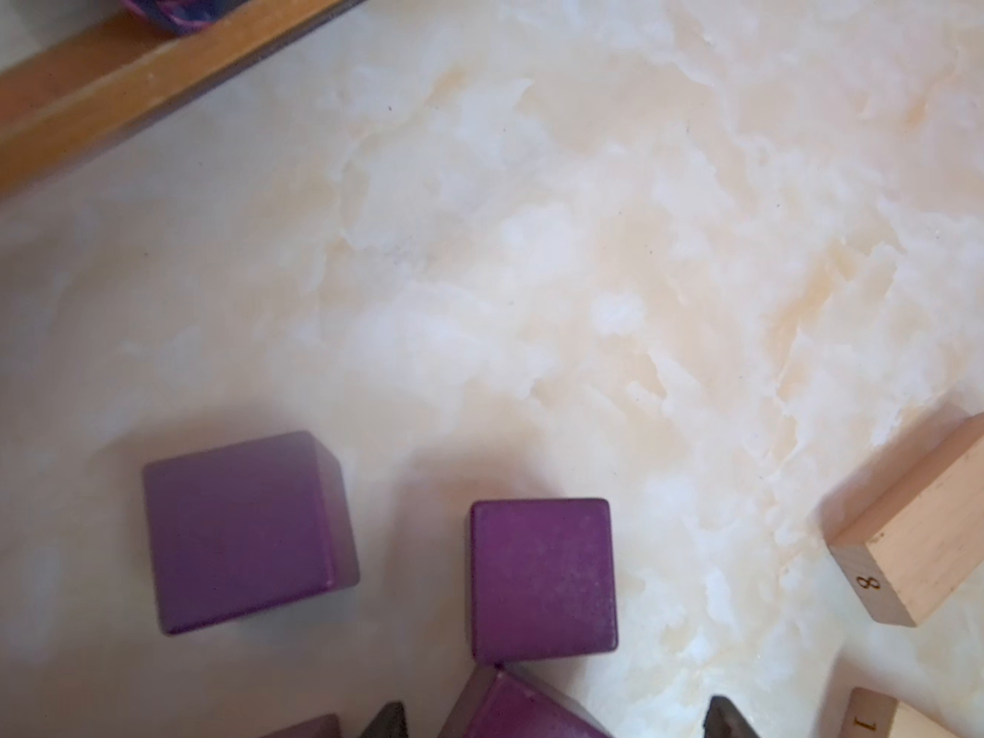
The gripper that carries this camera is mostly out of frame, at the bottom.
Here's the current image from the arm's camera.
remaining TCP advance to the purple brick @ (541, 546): 2 centimetres
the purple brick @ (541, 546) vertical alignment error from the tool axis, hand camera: up by 2 centimetres
